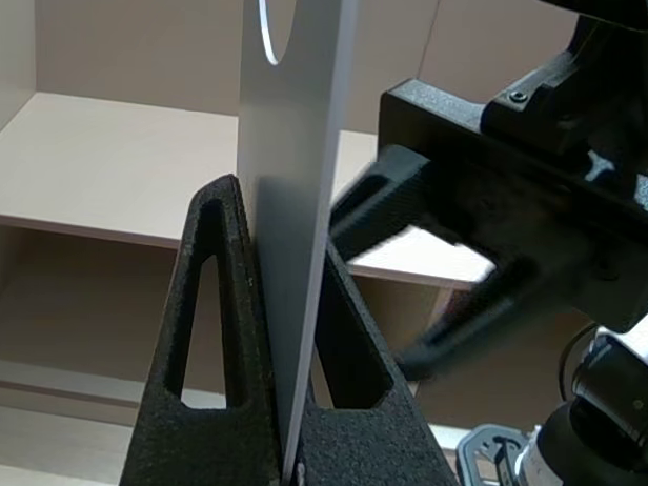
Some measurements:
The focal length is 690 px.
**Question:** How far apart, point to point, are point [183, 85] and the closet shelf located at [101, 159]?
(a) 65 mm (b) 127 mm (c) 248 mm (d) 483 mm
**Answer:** c

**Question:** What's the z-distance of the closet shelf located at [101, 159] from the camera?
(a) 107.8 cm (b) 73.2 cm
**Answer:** a

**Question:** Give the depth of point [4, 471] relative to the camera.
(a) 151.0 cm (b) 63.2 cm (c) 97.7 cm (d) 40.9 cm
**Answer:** c

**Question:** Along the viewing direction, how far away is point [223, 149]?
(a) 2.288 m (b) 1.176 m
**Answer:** b

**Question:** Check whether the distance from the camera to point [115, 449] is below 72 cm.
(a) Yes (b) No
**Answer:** b

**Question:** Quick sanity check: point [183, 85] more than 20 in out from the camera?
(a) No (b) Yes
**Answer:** b

